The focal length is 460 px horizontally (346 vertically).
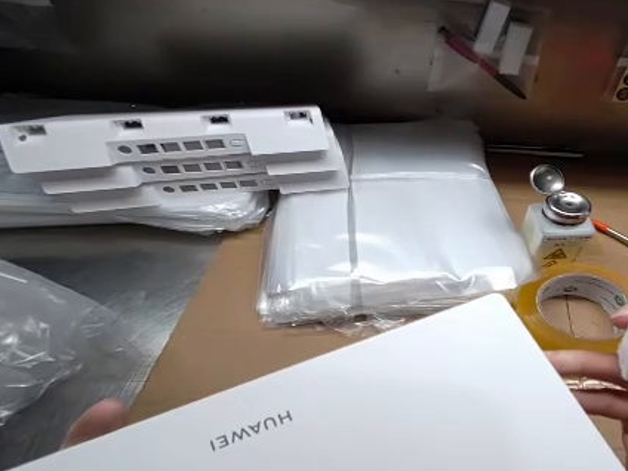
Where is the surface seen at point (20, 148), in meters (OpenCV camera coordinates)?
(-0.201, -0.082, 0.451)

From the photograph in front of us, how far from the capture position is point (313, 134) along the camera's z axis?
1.430 feet

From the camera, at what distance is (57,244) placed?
0.54 metres

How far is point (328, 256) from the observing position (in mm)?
413

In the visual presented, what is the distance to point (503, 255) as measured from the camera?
386mm

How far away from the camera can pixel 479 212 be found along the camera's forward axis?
43.3 cm

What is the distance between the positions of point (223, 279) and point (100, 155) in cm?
15.5

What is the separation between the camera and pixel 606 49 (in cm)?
43.0

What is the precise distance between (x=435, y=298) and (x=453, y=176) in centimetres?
18.6

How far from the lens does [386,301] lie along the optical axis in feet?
1.26

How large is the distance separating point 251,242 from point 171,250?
0.236 feet

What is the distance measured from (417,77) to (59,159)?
1.189 ft

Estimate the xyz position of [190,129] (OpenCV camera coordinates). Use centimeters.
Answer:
(-9.0, -11.2, 44.4)

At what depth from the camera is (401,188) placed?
46.7 cm

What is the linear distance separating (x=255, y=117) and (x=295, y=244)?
0.14 metres

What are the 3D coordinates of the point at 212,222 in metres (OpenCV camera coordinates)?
(-0.083, -0.014, 0.485)

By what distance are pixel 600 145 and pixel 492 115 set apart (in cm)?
15.3

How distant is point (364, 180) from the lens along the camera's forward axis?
1.598 ft
